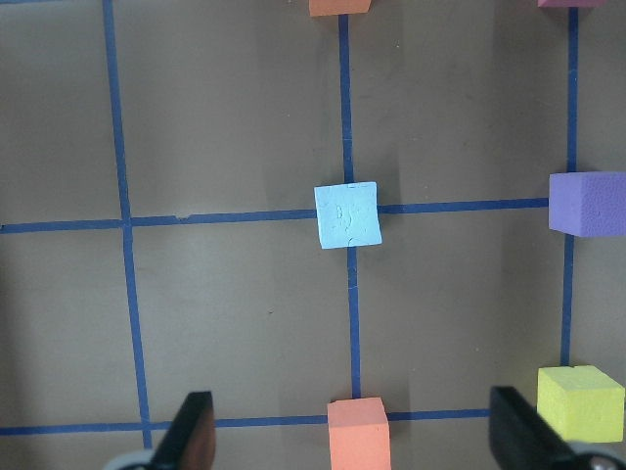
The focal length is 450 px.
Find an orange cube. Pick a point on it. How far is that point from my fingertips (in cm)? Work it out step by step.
Where the fingertips would meet: at (348, 398), depth ≈ 16.0 cm
Orange cube: at (357, 421), depth ≈ 47.9 cm
Ahead = object depth - fingertip depth = 47.9 - 16.0 = 31.9 cm
Right of the fingertips ≈ 3.3 cm
Down from the fingertips ≈ 13.8 cm
Distance = √(ahead² + right² + down²) = √(31.9² + 3.3² + 13.8²) = 34.9 cm
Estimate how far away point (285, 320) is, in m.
0.511
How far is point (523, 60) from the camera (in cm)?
47.0
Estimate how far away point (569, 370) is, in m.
0.507
